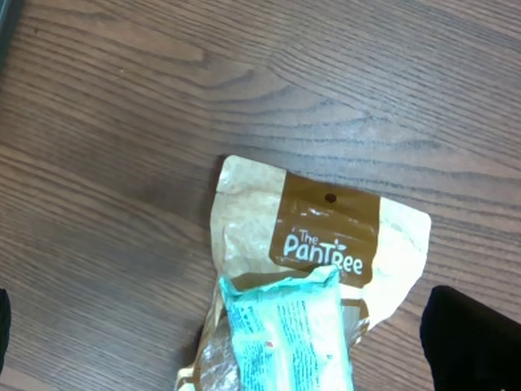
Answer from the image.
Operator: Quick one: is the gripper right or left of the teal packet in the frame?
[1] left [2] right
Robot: 1
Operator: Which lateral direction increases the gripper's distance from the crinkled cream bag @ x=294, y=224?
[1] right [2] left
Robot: 2
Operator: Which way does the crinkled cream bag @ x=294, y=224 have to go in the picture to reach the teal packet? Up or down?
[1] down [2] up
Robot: 1
